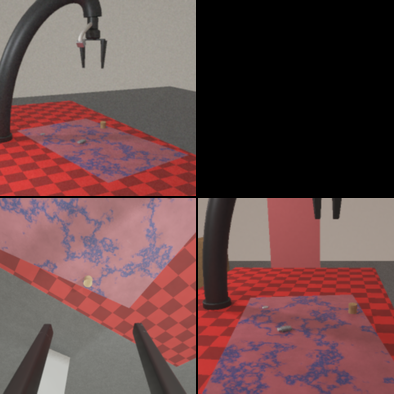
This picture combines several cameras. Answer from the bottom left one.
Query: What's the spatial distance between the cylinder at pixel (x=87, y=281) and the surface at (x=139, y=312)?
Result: 22.1 centimeters.
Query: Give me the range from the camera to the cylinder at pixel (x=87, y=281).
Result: 36.5 centimeters.
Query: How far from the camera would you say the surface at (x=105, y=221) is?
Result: 31.0 centimeters.
